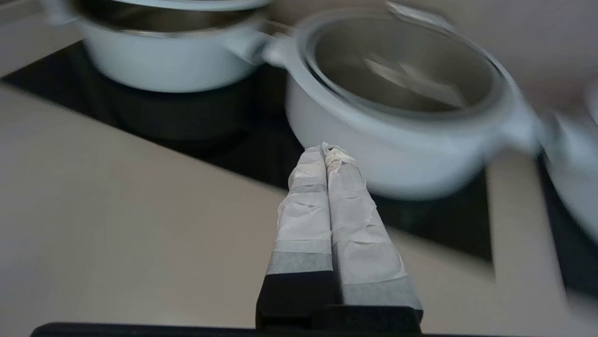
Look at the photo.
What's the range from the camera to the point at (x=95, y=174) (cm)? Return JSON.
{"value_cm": 37.6}
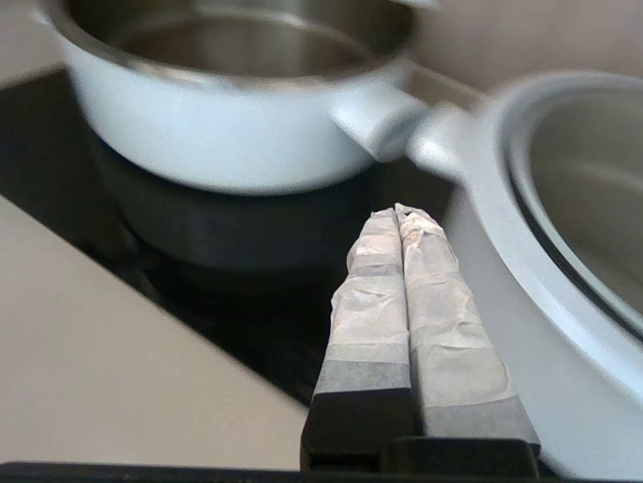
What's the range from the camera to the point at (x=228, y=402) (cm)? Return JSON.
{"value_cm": 27.0}
